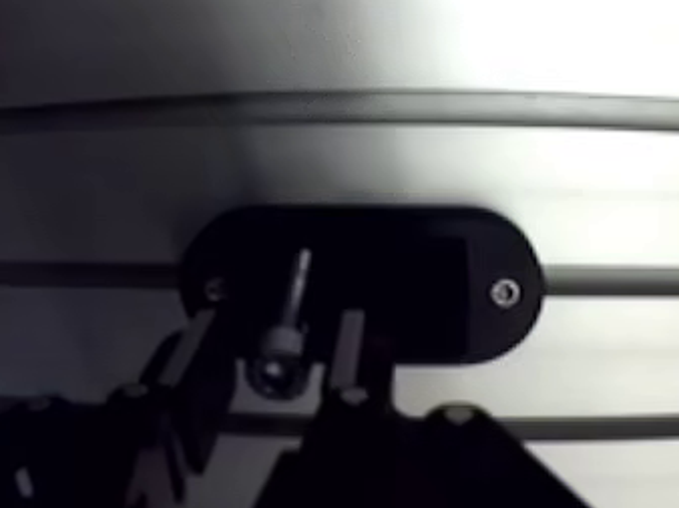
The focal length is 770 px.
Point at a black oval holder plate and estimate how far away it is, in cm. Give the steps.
Pixel: (410, 264)
Opposite edges: (179, 286), (543, 286)
Apparent size = 543 − 179 = 364 px
Actual size ≈ 10.3 cm
Distance from the camera = focal length × actual size / apparent size = 770 × 10.3 / 364 = 21.8 cm
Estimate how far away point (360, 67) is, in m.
0.205
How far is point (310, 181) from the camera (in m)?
0.215
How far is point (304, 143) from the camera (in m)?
0.212
